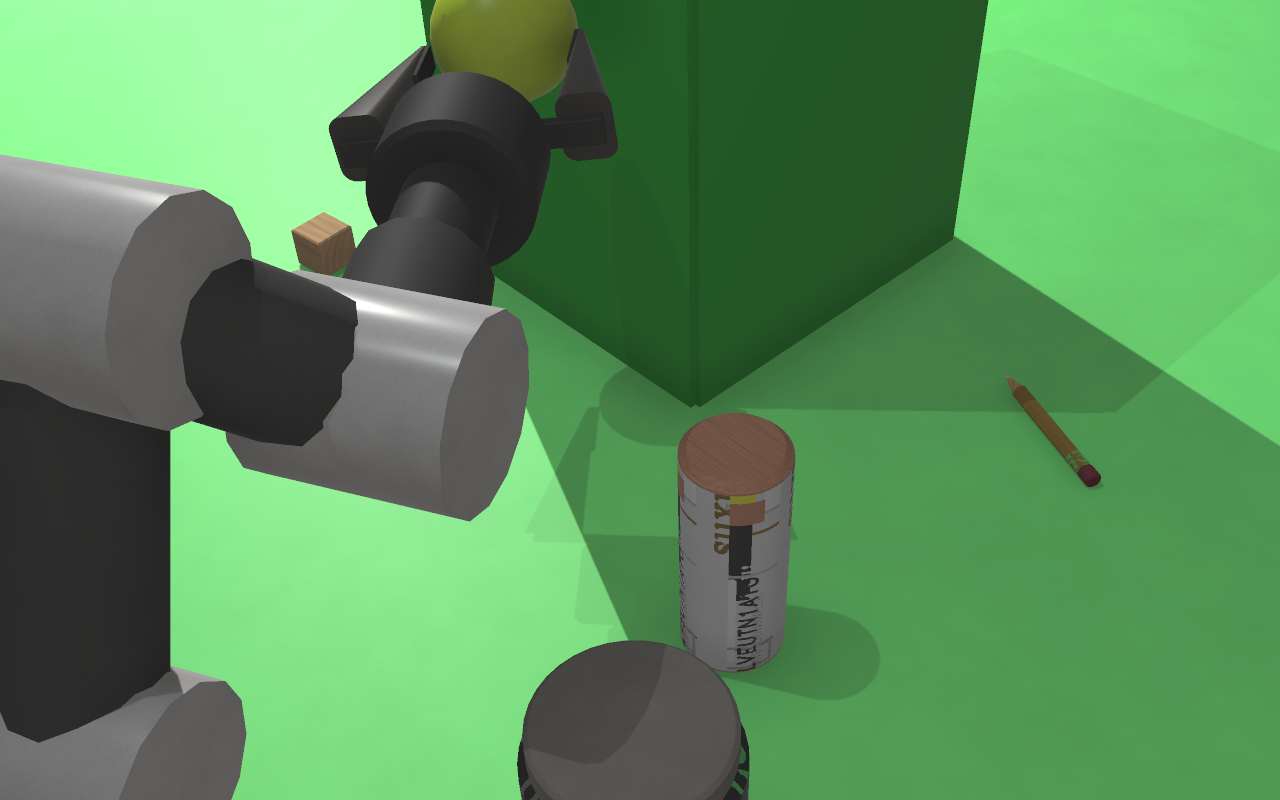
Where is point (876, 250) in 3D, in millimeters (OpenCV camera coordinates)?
(155, -98, 882)

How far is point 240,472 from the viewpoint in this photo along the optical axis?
79.4 centimetres

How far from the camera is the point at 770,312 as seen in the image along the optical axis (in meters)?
0.828

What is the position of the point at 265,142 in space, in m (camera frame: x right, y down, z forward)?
(-0.300, -0.206, 1.079)

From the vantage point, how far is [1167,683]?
26.03 inches

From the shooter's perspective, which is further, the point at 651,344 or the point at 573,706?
the point at 651,344

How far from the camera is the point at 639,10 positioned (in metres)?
0.679

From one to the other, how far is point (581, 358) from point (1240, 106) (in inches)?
23.43

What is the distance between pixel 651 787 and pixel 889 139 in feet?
1.596

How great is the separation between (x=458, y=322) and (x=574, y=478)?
1.193 feet

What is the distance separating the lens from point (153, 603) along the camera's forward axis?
42.6 centimetres

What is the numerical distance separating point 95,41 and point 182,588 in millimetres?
700

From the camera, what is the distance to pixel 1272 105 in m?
1.073

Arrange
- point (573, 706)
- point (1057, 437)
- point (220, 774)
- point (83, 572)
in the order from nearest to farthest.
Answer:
point (83, 572)
point (220, 774)
point (573, 706)
point (1057, 437)

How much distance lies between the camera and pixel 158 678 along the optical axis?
0.438 metres

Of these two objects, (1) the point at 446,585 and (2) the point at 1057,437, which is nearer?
(1) the point at 446,585

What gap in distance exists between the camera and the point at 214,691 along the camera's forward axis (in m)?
0.450
